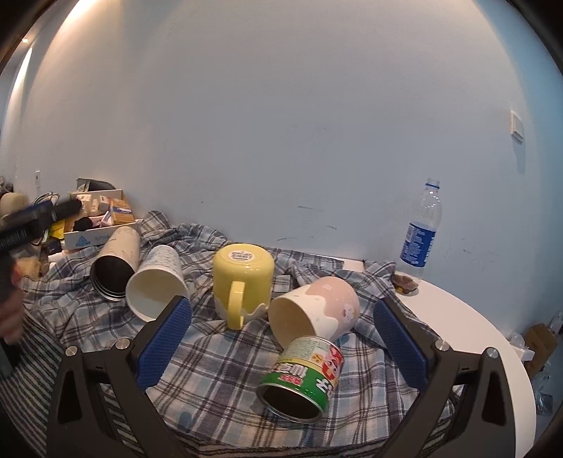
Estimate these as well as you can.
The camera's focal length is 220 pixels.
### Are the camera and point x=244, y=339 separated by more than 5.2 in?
Yep.

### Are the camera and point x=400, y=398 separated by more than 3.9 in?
Yep.

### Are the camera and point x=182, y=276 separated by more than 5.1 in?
Yep.

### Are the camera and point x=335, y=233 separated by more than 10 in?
Yep.

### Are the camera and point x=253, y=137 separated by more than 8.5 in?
Yep.

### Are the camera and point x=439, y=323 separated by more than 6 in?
Yep.

